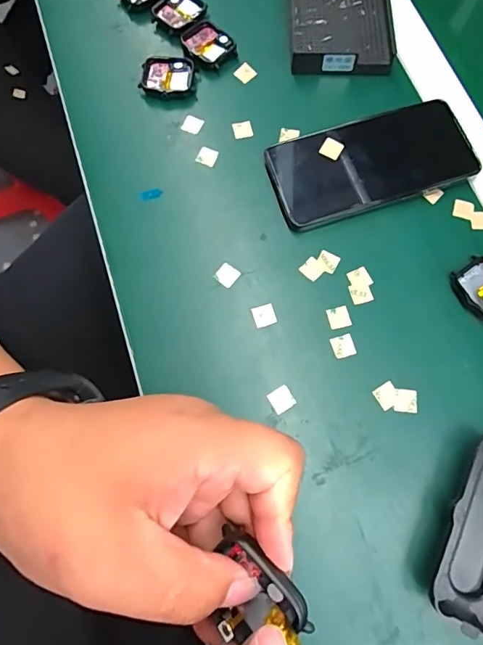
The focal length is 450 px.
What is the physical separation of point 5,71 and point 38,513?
0.775 metres

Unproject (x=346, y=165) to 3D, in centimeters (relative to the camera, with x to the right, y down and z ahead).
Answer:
(8.5, -12.9, 35.4)

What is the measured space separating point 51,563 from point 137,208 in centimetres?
26.8

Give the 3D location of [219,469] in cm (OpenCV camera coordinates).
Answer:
(-0.8, 5.3, 17.1)

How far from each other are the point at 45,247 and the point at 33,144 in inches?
13.60

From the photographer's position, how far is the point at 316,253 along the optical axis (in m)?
0.344

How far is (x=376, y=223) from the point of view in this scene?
347mm

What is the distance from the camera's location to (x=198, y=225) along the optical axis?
0.353 meters

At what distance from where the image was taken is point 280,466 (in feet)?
0.574

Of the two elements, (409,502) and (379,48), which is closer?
(409,502)

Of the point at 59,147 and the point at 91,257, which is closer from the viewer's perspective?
the point at 91,257

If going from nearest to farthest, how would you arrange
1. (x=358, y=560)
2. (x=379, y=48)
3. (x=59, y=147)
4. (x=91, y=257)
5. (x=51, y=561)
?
(x=51, y=561) → (x=358, y=560) → (x=379, y=48) → (x=91, y=257) → (x=59, y=147)

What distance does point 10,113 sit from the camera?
72.7 cm

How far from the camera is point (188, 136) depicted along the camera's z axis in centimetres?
37.6

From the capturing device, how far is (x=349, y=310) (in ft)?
1.093

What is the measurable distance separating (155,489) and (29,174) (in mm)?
734

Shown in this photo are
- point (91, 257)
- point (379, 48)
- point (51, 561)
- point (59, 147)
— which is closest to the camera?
point (51, 561)

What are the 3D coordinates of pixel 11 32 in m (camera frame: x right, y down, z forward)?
(-0.425, -0.538, 0.829)

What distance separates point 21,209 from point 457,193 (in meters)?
1.012

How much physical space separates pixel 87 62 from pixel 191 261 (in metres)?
0.218

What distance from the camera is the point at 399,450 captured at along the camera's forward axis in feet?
1.009

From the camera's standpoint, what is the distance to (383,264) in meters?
0.339
